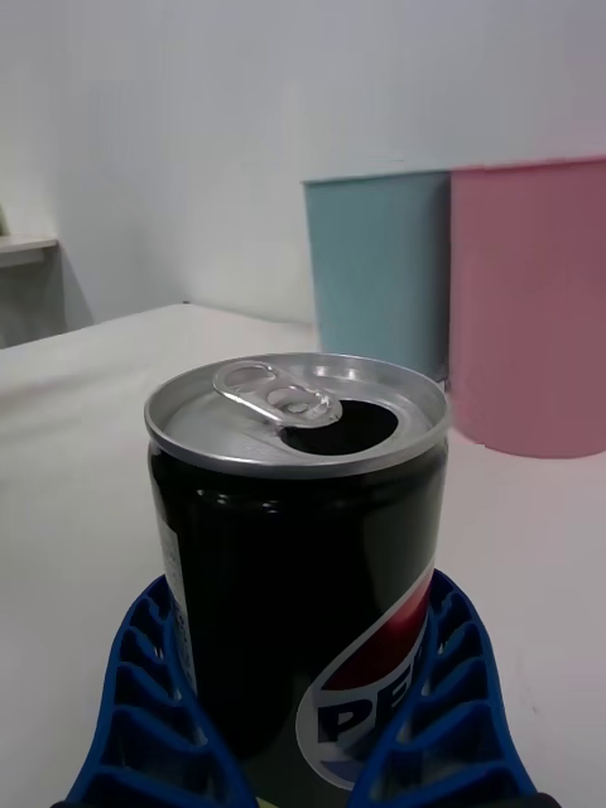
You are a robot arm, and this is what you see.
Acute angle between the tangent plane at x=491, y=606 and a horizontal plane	0°
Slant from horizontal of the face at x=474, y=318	87°
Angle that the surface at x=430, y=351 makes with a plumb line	3°
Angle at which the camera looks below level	25°
